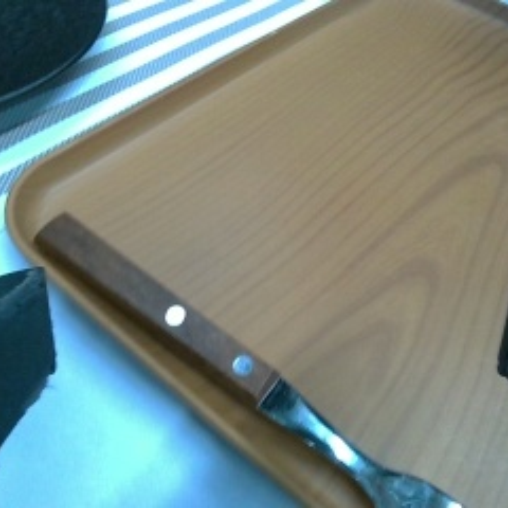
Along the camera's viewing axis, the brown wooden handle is 16.4 cm out.
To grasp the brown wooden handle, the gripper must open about 1.3 cm.
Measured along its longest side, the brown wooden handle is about 9.8 cm.
